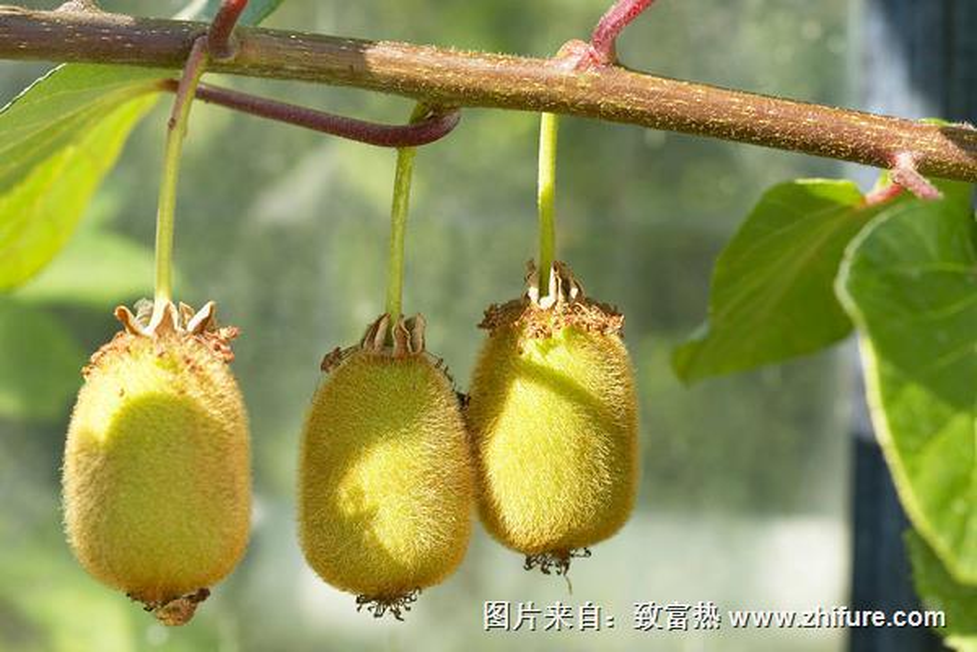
Q: Teleop here, how wide is the fruit stalk near (401, 220) so I can set the jaws in mm? Leave out the unit.
A: 3
Q: How wide is the kiwifruit near (158, 462) from the gripper's point of view in mm? Leave out the unit.
A: 34
Q: Need the green stem near (175, 168)'s length. (in mm) Leave out the unit.
A: 51
Q: How wide is the red stem near (329, 123), for grasping purposes in mm? Leave out the unit.
A: 3
Q: Of the green stem near (175, 168) and the large green leaf near (777, 281), which is a longer way from the camera?
A: large green leaf
